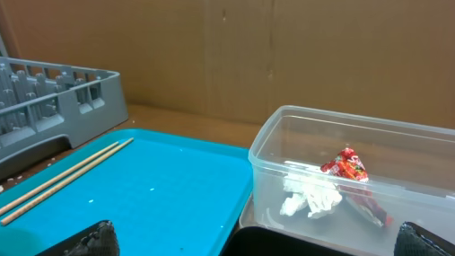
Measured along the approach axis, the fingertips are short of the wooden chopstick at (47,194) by 242 mm.
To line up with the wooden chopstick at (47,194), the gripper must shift left.
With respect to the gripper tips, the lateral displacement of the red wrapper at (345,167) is 129 mm right.
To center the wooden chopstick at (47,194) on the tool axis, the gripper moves 281 mm left and 168 mm down.
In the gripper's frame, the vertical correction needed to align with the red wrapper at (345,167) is 152 mm down.
